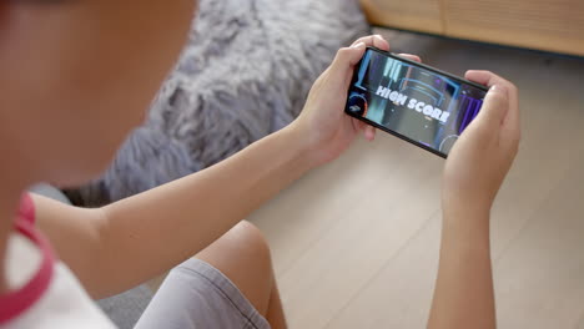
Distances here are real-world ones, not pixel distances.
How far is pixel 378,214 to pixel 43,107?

A string stretched from pixel 378,214 to pixel 43,107 would measure 78.5 centimetres.

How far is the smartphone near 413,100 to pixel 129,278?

A string stretched from the smartphone near 413,100 to pixel 129,278 would measure 34.6 centimetres.

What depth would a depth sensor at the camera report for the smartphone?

The depth of the smartphone is 98.0 centimetres.

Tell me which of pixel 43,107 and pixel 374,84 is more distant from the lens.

For pixel 43,107 versus pixel 374,84, the deeper object is pixel 374,84.

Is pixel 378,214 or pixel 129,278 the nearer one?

In the depth comparison of pixel 378,214 and pixel 129,278, the closer one is pixel 129,278.

